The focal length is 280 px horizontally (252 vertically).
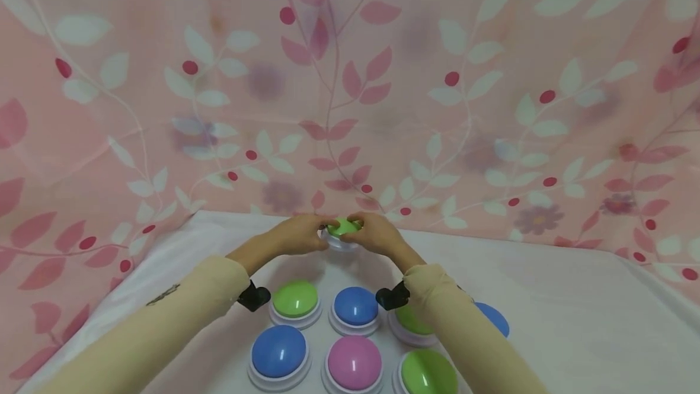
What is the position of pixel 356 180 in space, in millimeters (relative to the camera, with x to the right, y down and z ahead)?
(14, -40, 596)

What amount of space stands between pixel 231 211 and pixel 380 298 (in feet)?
1.445

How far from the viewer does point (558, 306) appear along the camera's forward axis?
0.509m

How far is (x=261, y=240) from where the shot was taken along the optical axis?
0.373m

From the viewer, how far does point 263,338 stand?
384 millimetres

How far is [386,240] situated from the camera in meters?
0.426

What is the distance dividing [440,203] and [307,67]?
1.343ft

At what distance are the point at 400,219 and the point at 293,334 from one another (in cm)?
36.5

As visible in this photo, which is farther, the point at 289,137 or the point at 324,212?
the point at 324,212

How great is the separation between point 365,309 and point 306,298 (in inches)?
3.95

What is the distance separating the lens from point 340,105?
19.57 inches

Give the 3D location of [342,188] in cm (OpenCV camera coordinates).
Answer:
(-1.7, -2.1, 61.2)

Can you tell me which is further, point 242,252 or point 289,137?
point 289,137

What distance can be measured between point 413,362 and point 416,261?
144 millimetres

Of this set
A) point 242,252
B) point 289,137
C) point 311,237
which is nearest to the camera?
point 242,252

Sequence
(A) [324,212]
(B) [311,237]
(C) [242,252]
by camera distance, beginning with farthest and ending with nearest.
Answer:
(A) [324,212]
(B) [311,237]
(C) [242,252]

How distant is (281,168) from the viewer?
1.940ft

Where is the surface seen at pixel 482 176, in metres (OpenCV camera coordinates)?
(0.272, -0.047, 0.571)

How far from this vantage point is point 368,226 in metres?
0.466

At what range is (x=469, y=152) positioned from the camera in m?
0.540

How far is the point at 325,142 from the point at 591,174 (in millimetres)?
537

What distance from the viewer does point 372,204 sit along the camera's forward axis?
2.079ft
